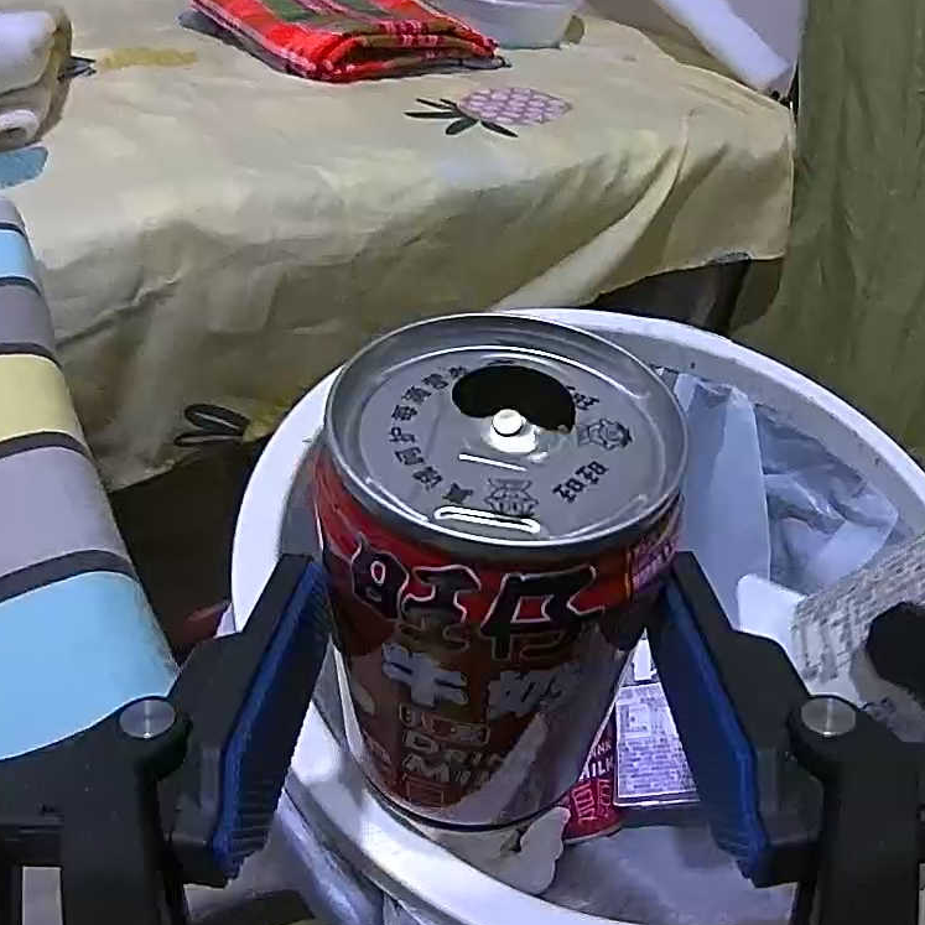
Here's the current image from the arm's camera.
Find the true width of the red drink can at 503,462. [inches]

about 1.7in

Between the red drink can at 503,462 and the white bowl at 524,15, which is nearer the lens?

the red drink can

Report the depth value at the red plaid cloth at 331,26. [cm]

about 73.5cm

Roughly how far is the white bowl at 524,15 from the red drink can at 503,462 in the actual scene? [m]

about 1.029m

